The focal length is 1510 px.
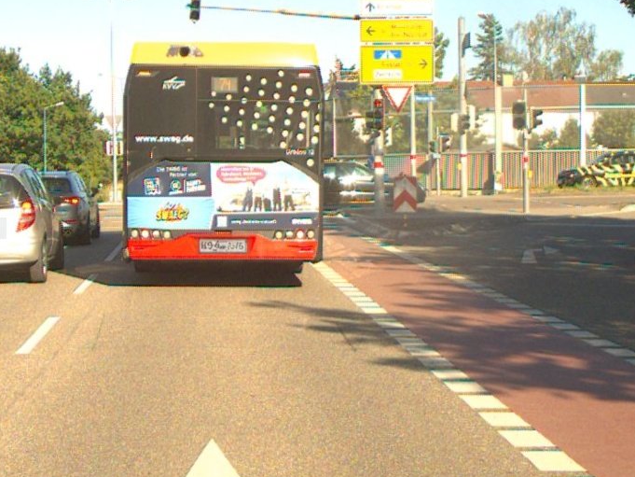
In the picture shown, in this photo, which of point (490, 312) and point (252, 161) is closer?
point (490, 312)

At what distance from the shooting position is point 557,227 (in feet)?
118

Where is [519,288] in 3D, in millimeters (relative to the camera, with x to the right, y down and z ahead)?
(2625, 618, 19776)

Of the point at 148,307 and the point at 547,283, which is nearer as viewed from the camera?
the point at 148,307

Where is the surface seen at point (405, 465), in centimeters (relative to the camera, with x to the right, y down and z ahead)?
(47, 116, 822)

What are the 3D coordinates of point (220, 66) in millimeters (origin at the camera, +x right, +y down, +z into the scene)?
(-1221, -2049, 18771)

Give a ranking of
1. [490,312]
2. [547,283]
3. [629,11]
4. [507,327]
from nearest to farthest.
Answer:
[507,327]
[490,312]
[547,283]
[629,11]

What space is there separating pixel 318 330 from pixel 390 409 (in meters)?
4.58

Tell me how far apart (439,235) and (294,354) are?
20.4 m

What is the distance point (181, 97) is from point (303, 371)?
25.2 feet

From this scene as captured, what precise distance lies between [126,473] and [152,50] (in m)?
11.7

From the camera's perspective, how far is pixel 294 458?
8.26 metres

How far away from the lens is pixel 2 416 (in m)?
9.49

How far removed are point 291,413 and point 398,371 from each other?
7.25 feet

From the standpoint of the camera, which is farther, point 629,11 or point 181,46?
point 629,11

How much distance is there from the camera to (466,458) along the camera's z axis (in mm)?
8310

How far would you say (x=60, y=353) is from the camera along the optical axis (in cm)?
1269

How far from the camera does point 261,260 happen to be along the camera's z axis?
19706 millimetres

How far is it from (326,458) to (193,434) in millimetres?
1013

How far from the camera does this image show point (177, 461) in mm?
8160

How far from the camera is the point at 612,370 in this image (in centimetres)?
1207

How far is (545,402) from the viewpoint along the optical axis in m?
10.4

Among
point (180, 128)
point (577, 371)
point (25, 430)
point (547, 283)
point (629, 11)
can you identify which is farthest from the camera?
point (629, 11)
